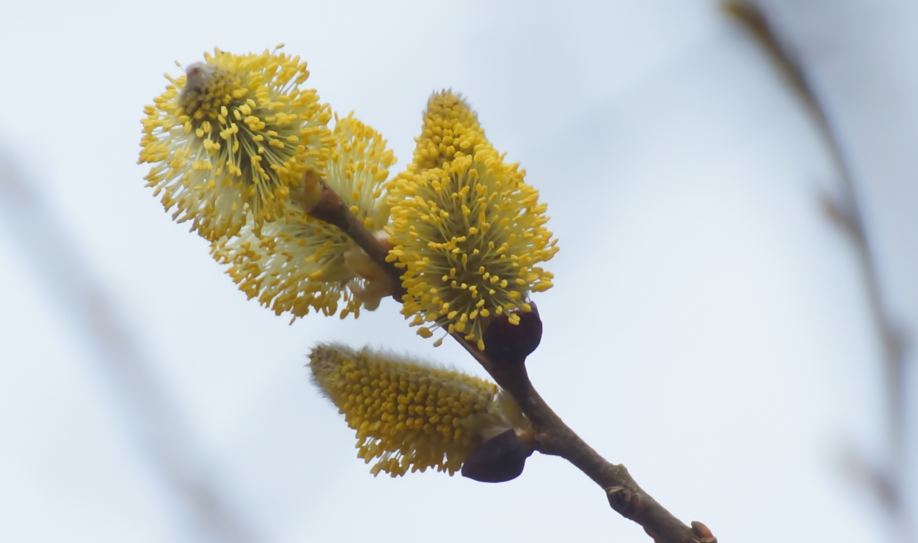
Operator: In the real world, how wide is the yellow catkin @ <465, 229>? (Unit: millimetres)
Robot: 18 mm
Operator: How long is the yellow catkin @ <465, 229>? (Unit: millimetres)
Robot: 30 mm
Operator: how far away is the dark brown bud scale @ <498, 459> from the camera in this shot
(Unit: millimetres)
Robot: 127 mm
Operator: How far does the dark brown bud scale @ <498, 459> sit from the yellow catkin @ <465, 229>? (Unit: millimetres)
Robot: 27 mm
